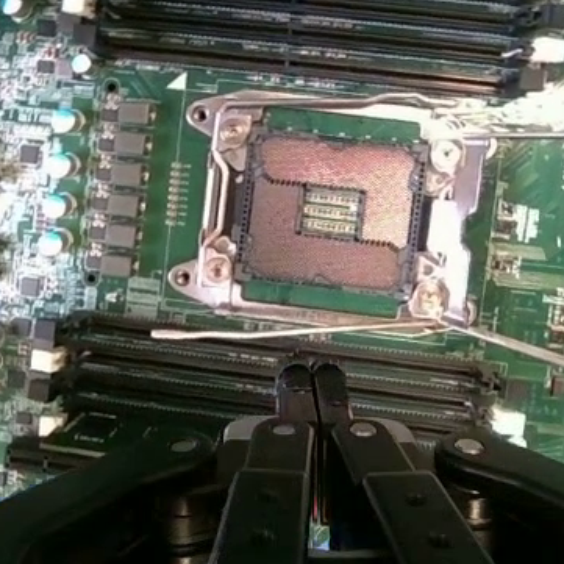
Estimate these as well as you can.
gripper opening for the open chip socket ... 5.8 centimetres
measured depth of the open chip socket ... 20.5 centimetres
